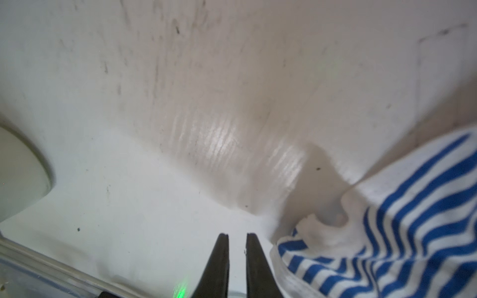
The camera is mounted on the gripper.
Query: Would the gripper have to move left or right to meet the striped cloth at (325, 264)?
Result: Right.
